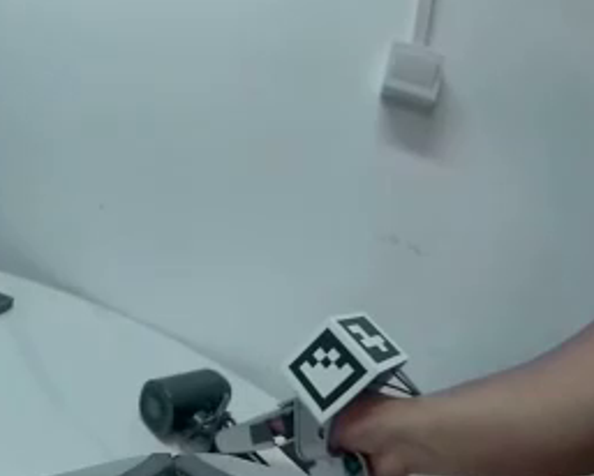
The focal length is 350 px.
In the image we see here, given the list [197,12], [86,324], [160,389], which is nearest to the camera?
[160,389]

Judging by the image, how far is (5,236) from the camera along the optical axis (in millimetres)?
687

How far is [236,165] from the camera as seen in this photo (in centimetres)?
64.6

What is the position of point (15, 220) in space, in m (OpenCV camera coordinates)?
(-0.691, -0.066, 0.684)

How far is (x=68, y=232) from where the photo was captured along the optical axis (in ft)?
2.209

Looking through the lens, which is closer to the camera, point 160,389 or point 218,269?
point 160,389

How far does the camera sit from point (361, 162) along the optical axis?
24.87 inches

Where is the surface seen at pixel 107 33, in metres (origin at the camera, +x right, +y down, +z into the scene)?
(-0.381, -0.479, 0.657)

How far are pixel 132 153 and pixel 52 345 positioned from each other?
419 mm

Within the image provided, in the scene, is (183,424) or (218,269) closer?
(183,424)

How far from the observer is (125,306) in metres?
0.666

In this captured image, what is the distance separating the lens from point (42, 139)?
673 mm

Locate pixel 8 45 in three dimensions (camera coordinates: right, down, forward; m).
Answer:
(-0.717, -0.571, 0.678)

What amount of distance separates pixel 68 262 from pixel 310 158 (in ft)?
1.874

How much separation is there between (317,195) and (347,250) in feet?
0.356

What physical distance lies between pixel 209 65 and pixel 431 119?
409 millimetres

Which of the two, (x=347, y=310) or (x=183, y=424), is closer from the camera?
(x=183, y=424)

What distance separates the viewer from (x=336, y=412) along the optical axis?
27.0cm

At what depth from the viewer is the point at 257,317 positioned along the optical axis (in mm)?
647

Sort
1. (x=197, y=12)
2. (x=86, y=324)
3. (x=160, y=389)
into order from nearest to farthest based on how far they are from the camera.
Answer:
(x=160, y=389)
(x=86, y=324)
(x=197, y=12)

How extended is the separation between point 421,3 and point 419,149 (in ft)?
0.868

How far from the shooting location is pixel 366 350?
28.6cm

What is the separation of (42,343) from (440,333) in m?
0.685
